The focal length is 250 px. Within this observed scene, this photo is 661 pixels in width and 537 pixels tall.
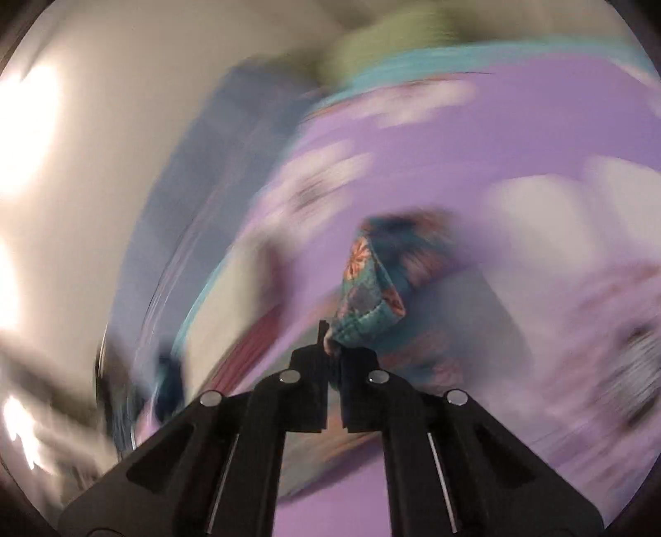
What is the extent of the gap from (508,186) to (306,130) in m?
0.78

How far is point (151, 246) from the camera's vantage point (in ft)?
2.85

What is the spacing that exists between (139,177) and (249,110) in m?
0.62

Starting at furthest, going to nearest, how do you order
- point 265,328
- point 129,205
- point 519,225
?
1. point 129,205
2. point 265,328
3. point 519,225

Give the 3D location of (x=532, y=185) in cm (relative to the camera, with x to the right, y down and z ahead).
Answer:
(14.0, -5.3, 12.9)

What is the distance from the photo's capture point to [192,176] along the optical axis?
0.85m

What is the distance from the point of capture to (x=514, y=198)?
5.46 inches

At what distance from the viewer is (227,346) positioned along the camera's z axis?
0.977 feet

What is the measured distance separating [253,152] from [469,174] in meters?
0.82

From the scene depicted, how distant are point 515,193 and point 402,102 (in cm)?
33.4

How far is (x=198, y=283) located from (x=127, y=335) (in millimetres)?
567

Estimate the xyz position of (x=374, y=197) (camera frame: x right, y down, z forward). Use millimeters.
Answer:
(55, -80, 303)

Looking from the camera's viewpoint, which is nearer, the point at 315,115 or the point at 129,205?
the point at 315,115

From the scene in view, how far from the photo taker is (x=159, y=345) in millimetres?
854

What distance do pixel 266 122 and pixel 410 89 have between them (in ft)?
2.01

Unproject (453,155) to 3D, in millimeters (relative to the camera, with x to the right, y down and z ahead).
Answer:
(125, -109, 220)

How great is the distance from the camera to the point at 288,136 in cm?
80.4

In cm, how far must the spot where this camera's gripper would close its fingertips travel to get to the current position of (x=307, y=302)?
17.1

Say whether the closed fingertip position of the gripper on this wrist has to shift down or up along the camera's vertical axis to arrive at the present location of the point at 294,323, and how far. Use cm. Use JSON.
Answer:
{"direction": "down", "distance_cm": 3.4}

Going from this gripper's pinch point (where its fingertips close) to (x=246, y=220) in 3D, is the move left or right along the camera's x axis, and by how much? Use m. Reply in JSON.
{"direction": "left", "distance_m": 0.291}

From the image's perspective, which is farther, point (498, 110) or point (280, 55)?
point (280, 55)

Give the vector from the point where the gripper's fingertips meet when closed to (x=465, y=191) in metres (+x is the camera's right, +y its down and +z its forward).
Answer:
(0.110, -0.096, 0.054)

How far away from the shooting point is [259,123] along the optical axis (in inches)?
31.95

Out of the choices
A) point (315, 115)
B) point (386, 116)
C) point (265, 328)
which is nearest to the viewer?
point (265, 328)

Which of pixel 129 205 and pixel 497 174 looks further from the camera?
pixel 129 205

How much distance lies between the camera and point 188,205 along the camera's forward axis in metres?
0.86

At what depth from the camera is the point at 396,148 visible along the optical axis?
32.3 cm
